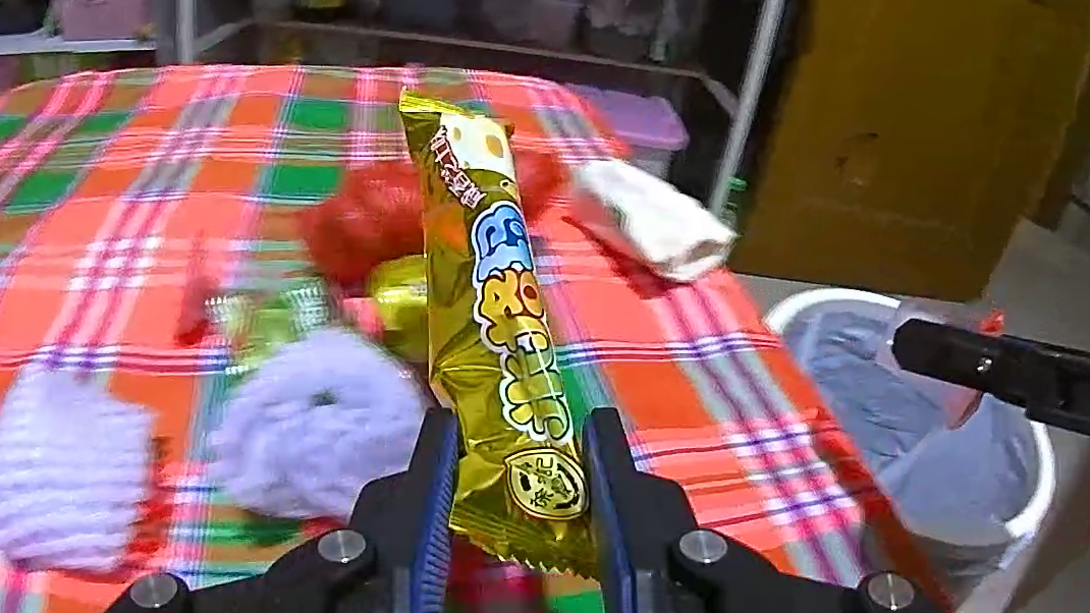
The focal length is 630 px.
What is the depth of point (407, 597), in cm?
7.2
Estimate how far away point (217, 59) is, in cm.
110.3
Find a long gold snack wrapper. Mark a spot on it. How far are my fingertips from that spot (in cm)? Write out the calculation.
Where the fingertips would meet: at (524, 426), depth ~ 13.1 cm
Long gold snack wrapper: at (491, 304), depth ~ 13.1 cm
Ahead = object depth - fingertip depth = 13.1 - 13.1 = 0.0 cm
Right of the fingertips ~ -0.7 cm
Down from the fingertips ~ -2.6 cm
Total distance = sqrt(ahead**2 + right**2 + down**2) = sqrt(0.0**2 + (-0.7)**2 + (-2.6)**2) = 2.7 cm
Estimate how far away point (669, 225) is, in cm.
34.3
